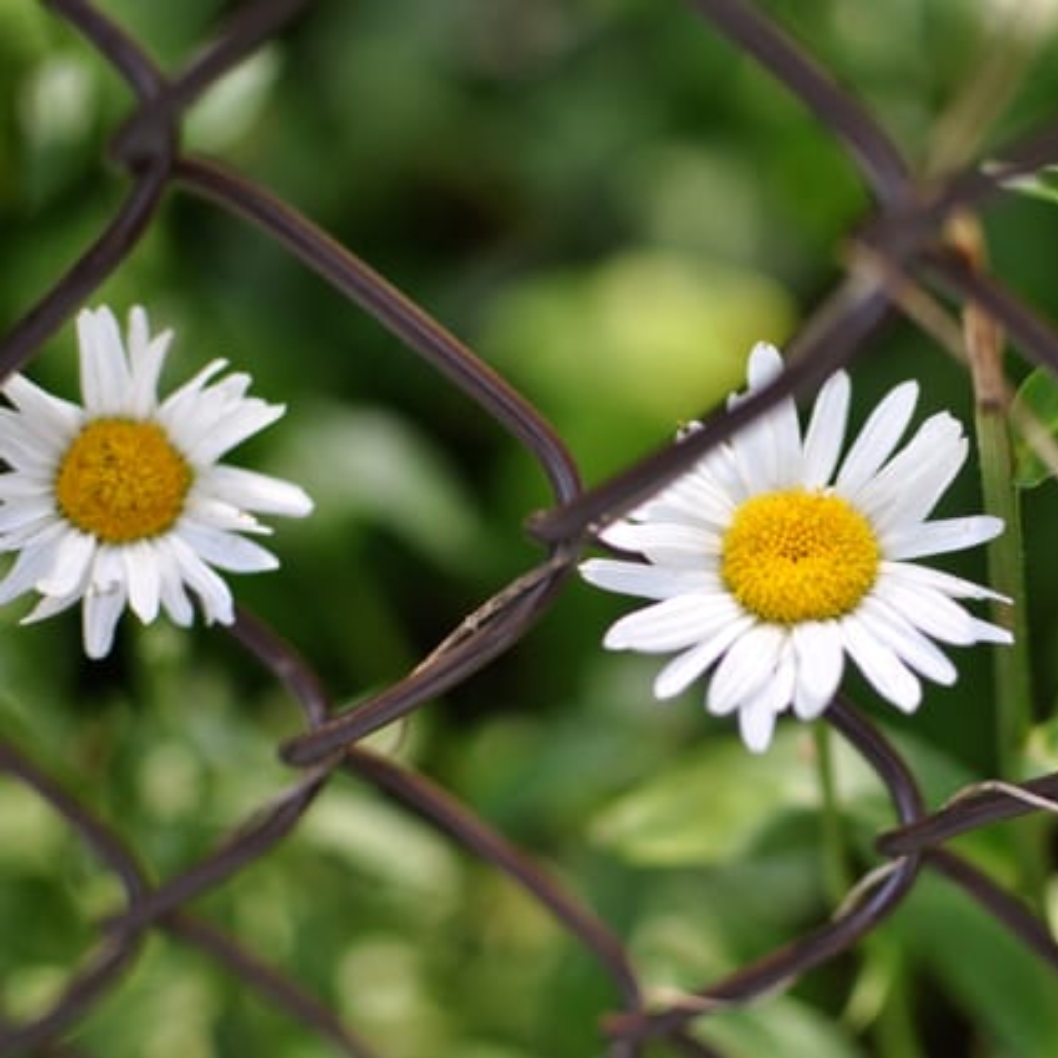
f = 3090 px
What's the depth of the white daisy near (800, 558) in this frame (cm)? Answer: 32.4 centimetres.
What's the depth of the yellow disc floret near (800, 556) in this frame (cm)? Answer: 32.4 centimetres.
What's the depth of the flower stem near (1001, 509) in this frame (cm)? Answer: 32.4 centimetres.
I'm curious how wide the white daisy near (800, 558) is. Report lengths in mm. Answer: 42 millimetres.
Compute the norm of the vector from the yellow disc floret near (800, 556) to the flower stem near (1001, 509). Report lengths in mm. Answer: 22 millimetres.
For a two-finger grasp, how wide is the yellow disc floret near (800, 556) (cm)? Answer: 1.6 centimetres.
